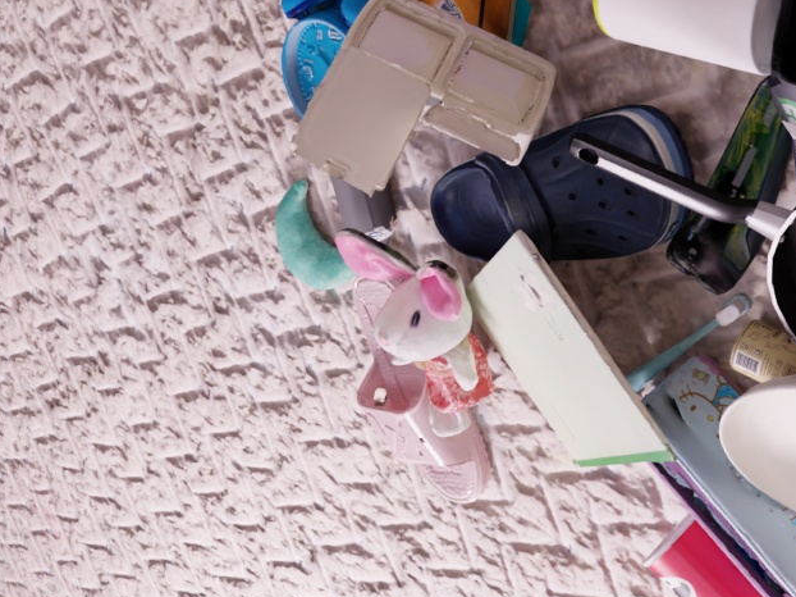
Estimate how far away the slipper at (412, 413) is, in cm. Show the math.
Edge pixels: (351, 291), (481, 495)
True size parallel to the image plane ≈ 22.0 cm
Apparent size = √((481 - 351)² + (495 - 291)²) = 242 px
Focal length ≈ 1170 px
Depth = focal length × true size / apparent size = 1170 × 22.0 / 242 = 106.4 cm
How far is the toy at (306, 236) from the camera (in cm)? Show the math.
Edge pixels: (292, 184), (342, 288)
True size parallel to the image plane ≈ 10.7 cm
Apparent size = √((342 - 292)² + (288 - 184)²) = 115 px
Depth = focal length × true size / apparent size = 1170 × 10.7 / 115 = 108.9 cm
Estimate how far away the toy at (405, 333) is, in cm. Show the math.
Edge pixels: (369, 237), (443, 414)
True size parallel to the image plane ≈ 15.9 cm
Apparent size = √((443 - 369)² + (414 - 237)²) = 192 px
Depth = focal length × true size / apparent size = 1170 × 15.9 / 192 = 96.9 cm
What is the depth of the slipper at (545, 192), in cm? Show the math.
Edge pixels: (446, 242), (691, 158)
True size parallel to the image plane ≈ 18.7 cm
Apparent size = √((691 - 446)² + (242 - 158)²) = 259 px
Depth = focal length × true size / apparent size = 1170 × 18.7 / 259 = 84.5 cm
